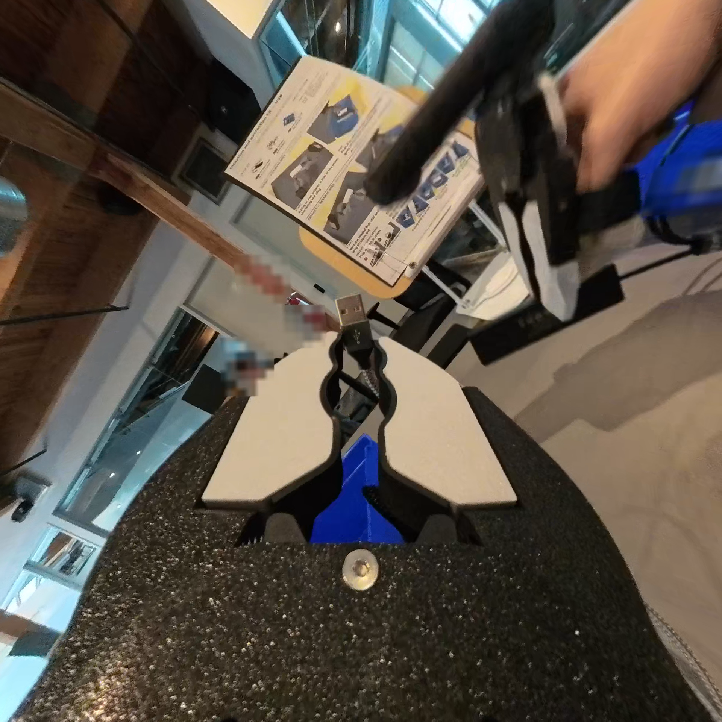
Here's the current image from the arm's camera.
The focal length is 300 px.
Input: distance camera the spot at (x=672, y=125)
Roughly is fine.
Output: That's 17cm.
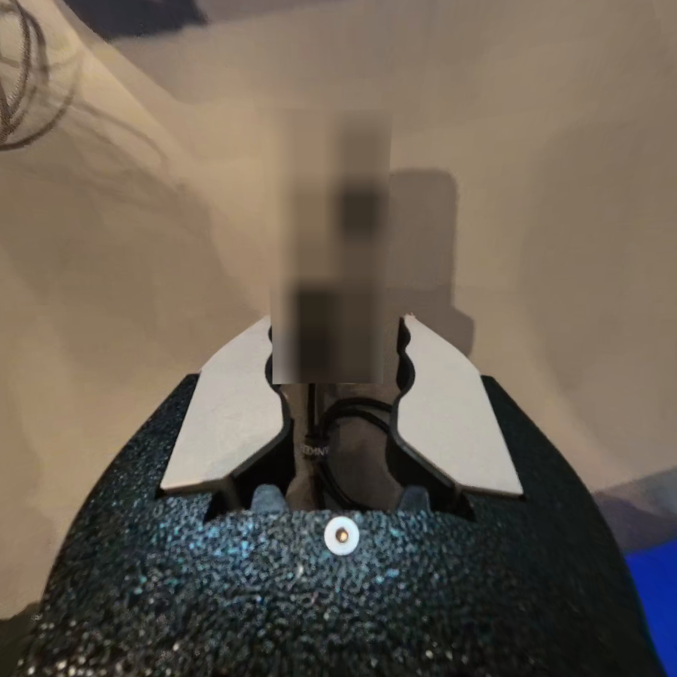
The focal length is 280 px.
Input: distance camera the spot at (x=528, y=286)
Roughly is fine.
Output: That's 17cm.
